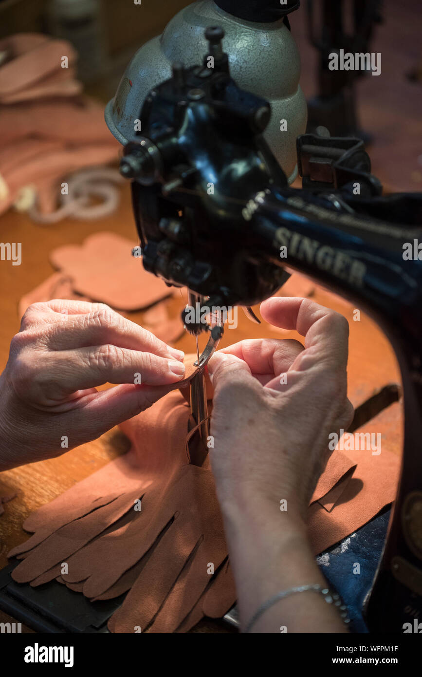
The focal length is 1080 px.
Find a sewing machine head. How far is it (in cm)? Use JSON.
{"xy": [203, 181], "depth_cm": 80.5}
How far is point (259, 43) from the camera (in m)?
0.871
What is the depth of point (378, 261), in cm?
75.9
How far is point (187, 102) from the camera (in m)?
0.802
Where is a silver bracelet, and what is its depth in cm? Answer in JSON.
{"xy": [302, 589], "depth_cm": 77.6}
